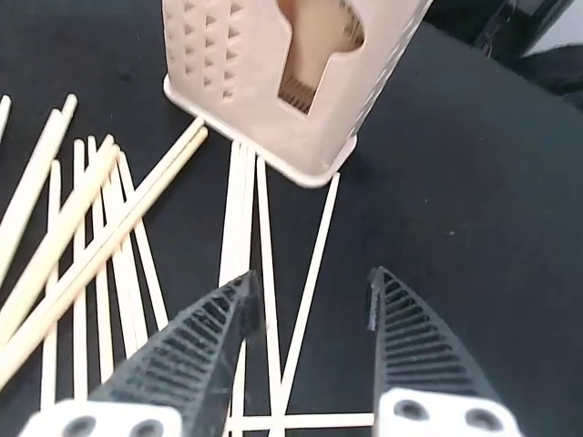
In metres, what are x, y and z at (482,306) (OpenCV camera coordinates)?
(0.121, 0.058, 0.255)

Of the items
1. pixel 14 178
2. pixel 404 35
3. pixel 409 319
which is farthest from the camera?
pixel 14 178

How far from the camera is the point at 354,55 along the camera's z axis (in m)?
0.199

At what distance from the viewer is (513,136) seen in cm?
32.7

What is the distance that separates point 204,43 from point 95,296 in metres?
0.154

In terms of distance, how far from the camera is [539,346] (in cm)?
25.0

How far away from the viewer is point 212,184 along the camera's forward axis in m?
0.264

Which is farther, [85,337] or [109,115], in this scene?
[109,115]

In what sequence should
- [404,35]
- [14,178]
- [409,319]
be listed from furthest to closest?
[14,178] → [404,35] → [409,319]

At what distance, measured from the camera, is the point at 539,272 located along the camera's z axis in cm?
27.4

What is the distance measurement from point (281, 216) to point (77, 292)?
122mm

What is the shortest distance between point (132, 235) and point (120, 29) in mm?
170

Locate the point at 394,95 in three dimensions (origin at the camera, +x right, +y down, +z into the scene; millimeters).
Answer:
(86, -93, 326)

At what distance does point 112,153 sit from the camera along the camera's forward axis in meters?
0.258

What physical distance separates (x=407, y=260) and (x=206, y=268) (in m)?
0.125

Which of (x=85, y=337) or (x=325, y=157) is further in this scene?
(x=325, y=157)

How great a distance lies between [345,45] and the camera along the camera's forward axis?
20.0 cm

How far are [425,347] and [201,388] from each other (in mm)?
51

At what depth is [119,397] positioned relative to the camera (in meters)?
0.083

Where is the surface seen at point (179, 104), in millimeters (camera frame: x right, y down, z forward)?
(-73, -75, 287)

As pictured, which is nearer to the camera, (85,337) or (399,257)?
(85,337)

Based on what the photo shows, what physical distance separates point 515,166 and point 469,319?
0.132 meters

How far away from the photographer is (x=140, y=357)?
0.308ft
